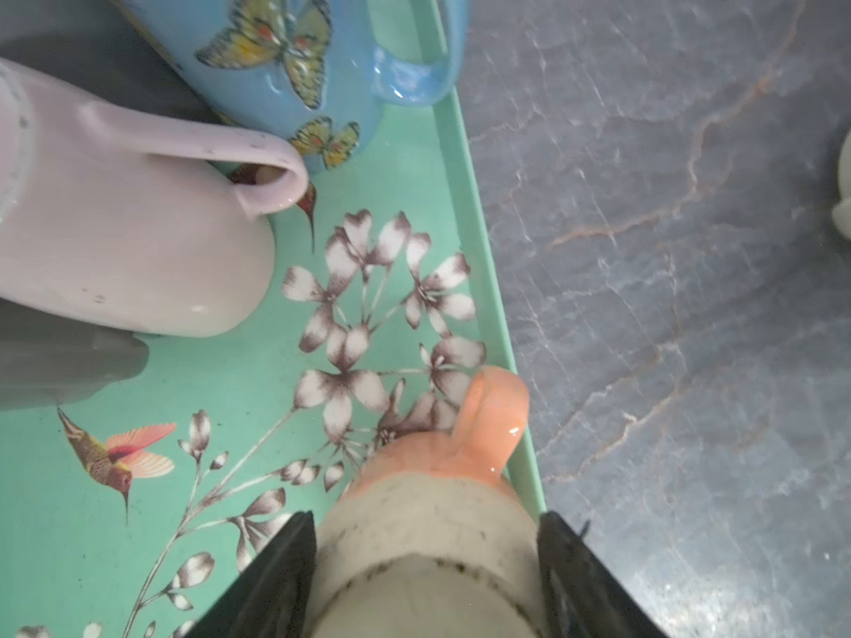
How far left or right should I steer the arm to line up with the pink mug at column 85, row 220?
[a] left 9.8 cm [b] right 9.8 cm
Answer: [a]
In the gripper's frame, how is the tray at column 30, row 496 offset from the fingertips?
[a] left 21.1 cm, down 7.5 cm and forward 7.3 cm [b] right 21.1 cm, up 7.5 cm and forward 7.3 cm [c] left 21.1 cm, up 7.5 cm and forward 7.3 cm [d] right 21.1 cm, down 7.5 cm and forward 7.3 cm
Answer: [a]
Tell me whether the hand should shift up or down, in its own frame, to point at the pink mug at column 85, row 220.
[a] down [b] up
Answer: [b]
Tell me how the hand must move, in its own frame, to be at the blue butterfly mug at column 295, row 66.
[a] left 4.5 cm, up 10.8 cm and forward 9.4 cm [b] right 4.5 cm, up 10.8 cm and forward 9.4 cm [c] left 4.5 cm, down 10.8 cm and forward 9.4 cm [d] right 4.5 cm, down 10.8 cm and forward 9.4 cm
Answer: [a]
